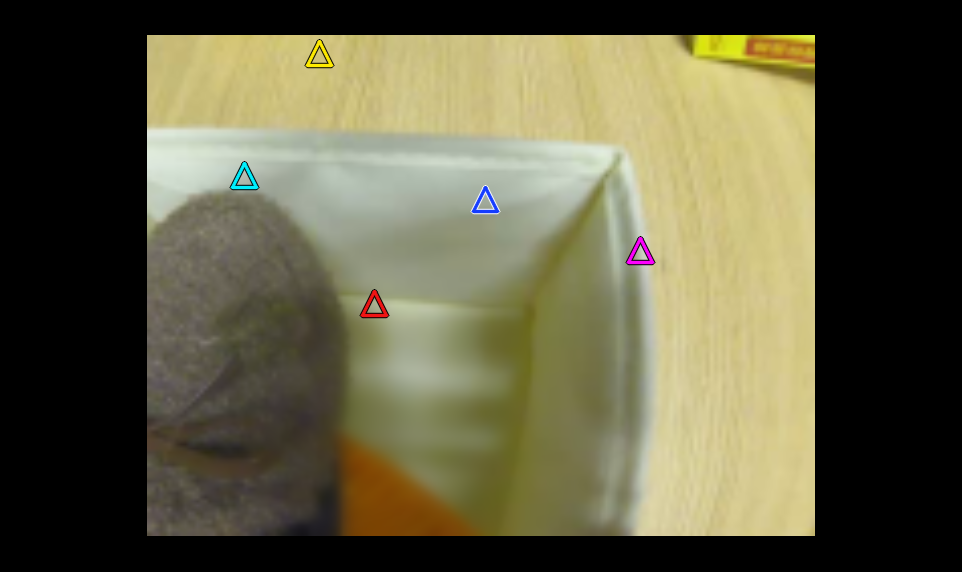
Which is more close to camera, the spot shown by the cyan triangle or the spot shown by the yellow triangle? the spot shown by the cyan triangle
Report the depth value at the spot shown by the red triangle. 28.2 centimeters
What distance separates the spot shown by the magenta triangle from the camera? 15.4 centimeters
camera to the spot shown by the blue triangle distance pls 18.2 centimeters
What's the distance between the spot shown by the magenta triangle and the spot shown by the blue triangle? 5.9 centimeters
